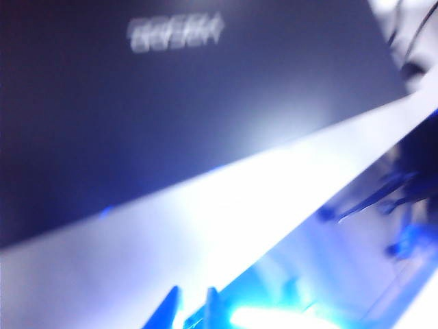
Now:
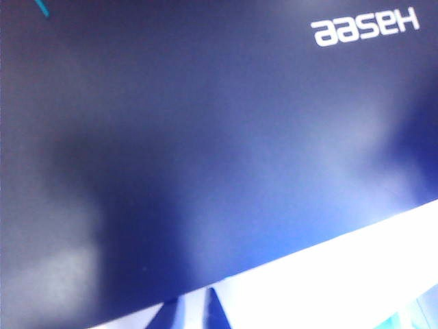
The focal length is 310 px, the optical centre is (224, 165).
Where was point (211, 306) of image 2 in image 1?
on the gripper
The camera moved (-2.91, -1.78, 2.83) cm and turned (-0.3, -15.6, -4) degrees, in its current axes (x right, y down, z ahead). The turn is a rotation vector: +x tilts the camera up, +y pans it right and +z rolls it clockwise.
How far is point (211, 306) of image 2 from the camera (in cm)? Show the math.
Match in image 1: it moves with the camera, so can't triangulate
Estimated depth ≈ 8.5 cm
